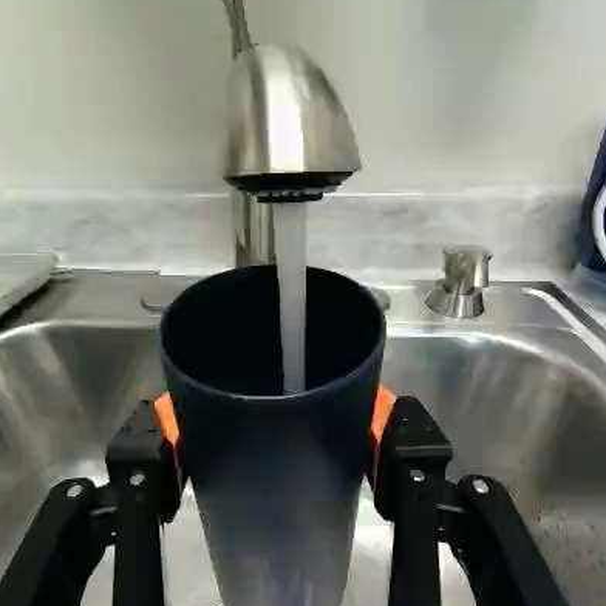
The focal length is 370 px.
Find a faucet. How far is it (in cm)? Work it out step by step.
Pixel: (456, 296)
Opposite edges: (452, 317), (465, 244)
Apparent span = sqrt((465 - 452)^2 + (317 - 244)^2) = 74 px
Physical span: about 6.9 cm
Depth = focal length * physical span / apparent span = 370 * 6.9 / 74 = 34.5 cm
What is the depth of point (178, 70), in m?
0.381
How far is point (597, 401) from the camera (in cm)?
26.7
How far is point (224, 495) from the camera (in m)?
0.117
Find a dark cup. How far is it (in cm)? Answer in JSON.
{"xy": [275, 461], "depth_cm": 10.4}
